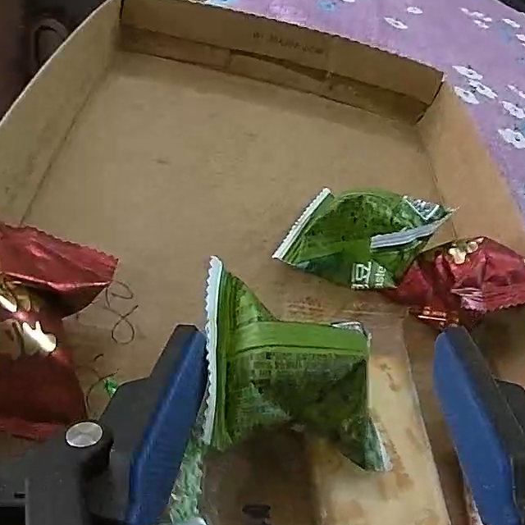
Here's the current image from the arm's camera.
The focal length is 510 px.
If the robot kept only the left half of the image, would the green packet at (357, 239) still be visible?
=> no
If the red double packet at (6, 373) slid sideways at a constant speed, which way, right or left, would get it out of the photo sooner?
=> left
With x set to the red double packet at (6, 373)'s center column, would img[:, x:] contain the green packet at (357, 239)'s center?
=> yes
If you slide a sheet of paper down over the printed photo from its top edge, which of the green packet at (357, 239) or the red double packet at (6, 373) gets hidden first?
=> the green packet
If you guide a person facing the camera toward the cardboard box at (179, 132) by clock directions, with 12 straight ahead, is it closer to 9 o'clock or 3 o'clock?
=> 3 o'clock
If the green packet at (357, 239) and the red double packet at (6, 373) were slid sideways until both sat on one line of sight from the camera, which would be hidden behind the other, the red double packet at (6, 373) or the green packet at (357, 239)?
=> the green packet
